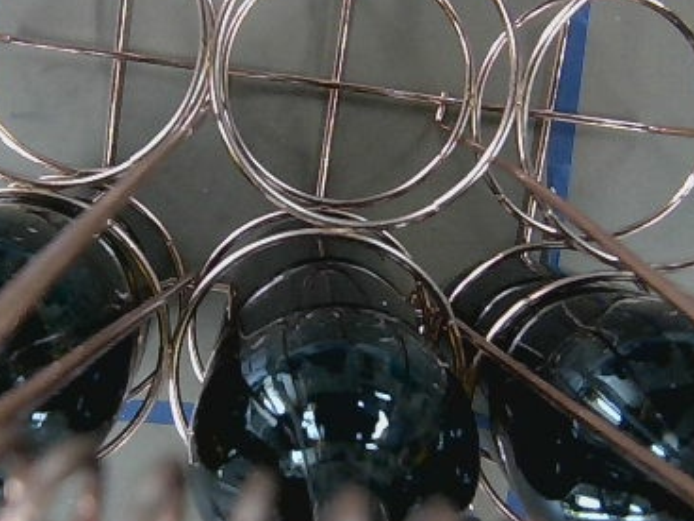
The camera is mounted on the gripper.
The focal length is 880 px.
[INFO] depth reading for the point at <676, 40>: 36.4 centimetres
[INFO] depth reading for the point at <59, 363>: 18.3 centimetres
[INFO] depth reading for the point at <687, 357>: 21.2 centimetres
[INFO] depth reading for the point at <261, 310>: 23.0 centimetres
[INFO] depth reading for the point at <127, 470>: 37.3 centimetres
[INFO] depth reading for the point at <82, 338>: 19.7 centimetres
[INFO] depth to the point at <608, 31>: 36.1 centimetres
[INFO] true distance the point at <127, 470> to the point at <676, 40>: 29.0 centimetres
